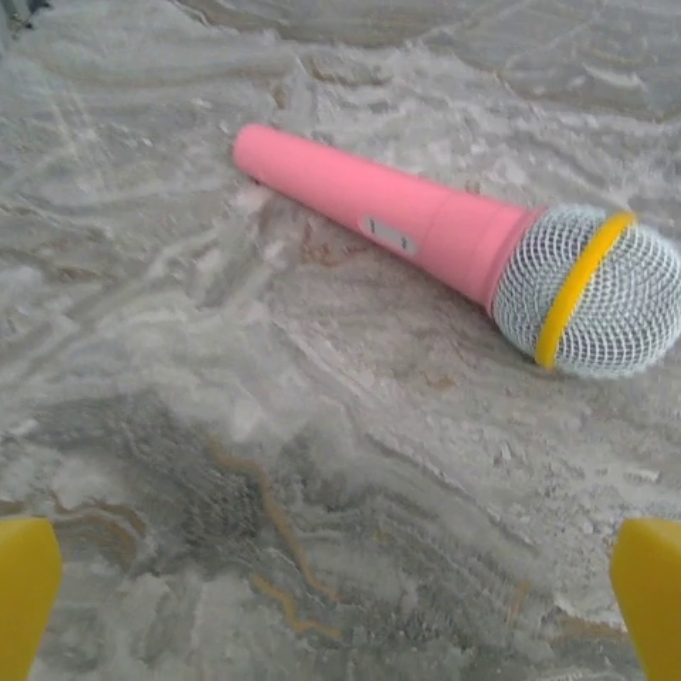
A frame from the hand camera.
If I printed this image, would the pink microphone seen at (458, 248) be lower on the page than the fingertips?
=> no
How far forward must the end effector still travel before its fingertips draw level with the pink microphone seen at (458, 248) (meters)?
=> 0.108 m
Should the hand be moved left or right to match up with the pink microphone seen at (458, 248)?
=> right
